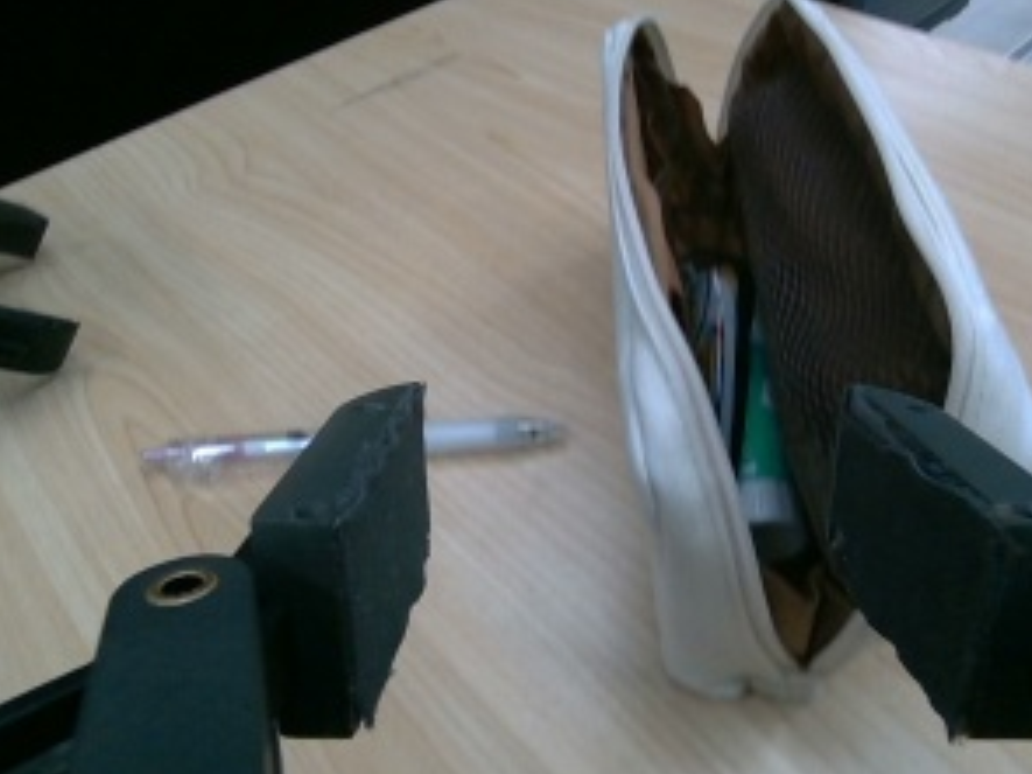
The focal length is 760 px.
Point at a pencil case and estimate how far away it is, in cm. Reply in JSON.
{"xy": [785, 211], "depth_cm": 22.8}
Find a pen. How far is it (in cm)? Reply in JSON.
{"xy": [502, 436], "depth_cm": 26.1}
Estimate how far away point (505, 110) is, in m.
0.421
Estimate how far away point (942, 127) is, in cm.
38.4
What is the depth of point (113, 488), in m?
0.266
